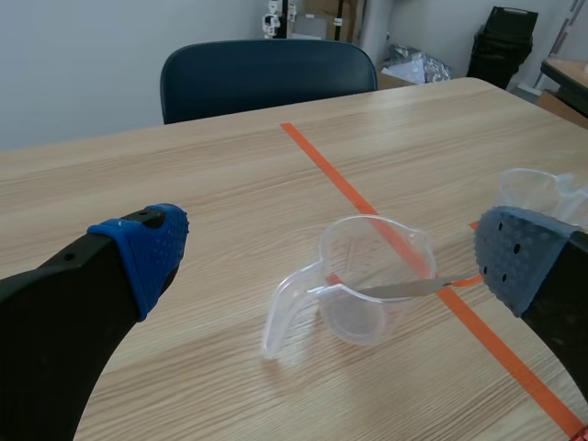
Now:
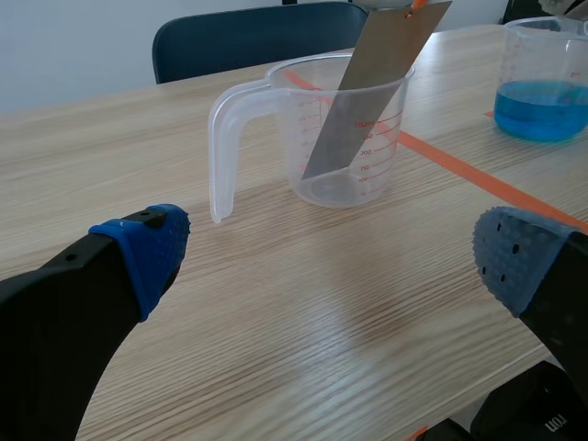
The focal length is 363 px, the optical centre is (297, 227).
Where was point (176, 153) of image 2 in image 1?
[209, 247]
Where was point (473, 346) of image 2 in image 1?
out of view
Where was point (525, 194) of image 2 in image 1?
[496, 336]
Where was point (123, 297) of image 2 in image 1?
on the gripper
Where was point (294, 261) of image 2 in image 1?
[330, 400]
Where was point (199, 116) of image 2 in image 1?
[220, 189]
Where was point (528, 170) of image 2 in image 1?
[500, 306]
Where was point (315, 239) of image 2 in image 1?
[344, 376]
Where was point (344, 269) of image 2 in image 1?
[368, 412]
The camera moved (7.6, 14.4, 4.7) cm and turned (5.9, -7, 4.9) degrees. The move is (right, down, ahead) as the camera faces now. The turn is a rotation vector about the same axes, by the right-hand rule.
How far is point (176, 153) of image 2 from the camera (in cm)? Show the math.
Match in image 1: (209, 247)
Lens distortion: small
Without the rotation = (209, 247) rotated by (-5.9, 7, -4.9) degrees = (258, 290)
Shift in y = 290 - 153 = 137 px
Pixels from centre = 290 - 227 = 63 px
Depth = (focal length * move down - pixels from centre * move ahead) / shift = (363 * 14.4 - 63 * 4.7) / 137 = (5227.2 - 296.1) / 137 = 4931.1 / 137 = 36.0 cm
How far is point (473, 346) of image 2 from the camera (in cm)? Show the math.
Match in image 1: out of view, so can't triangulate
Estimated depth ~ 16.6 cm
